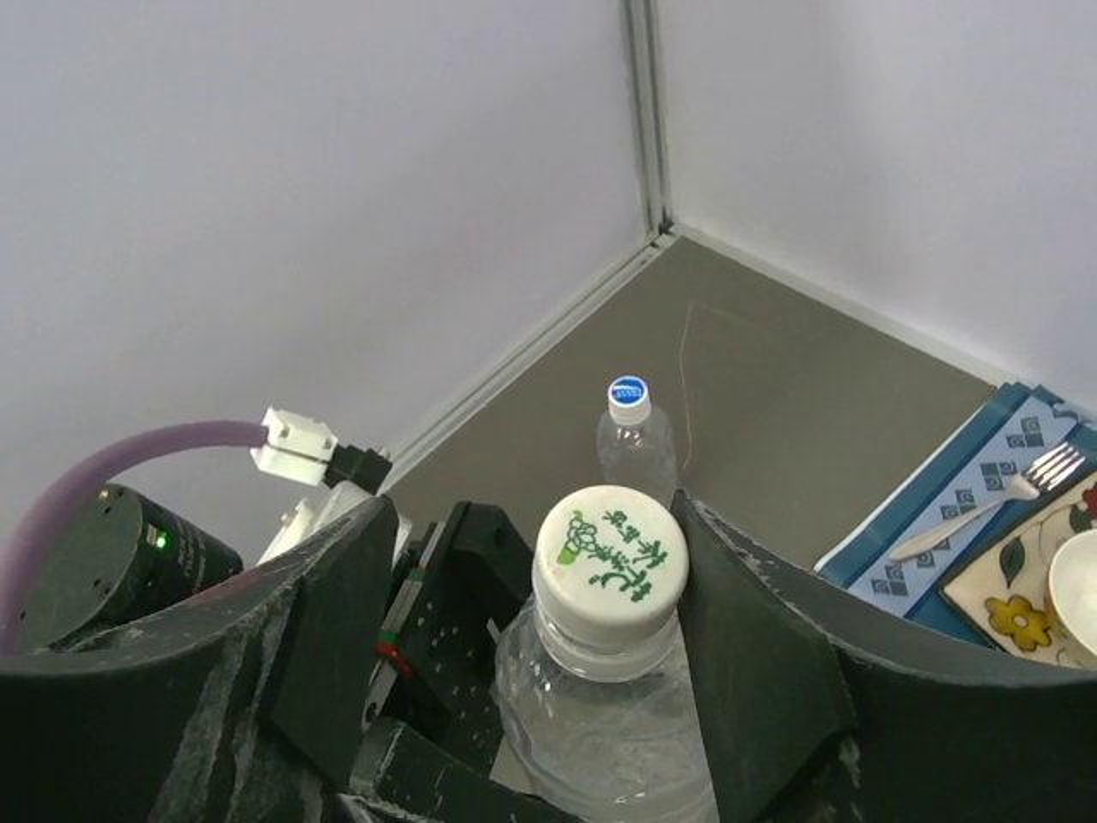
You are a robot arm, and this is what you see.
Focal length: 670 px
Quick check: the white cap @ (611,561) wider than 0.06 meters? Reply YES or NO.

NO

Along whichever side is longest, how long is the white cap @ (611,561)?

around 0.040 meters

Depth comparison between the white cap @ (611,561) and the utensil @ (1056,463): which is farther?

the utensil

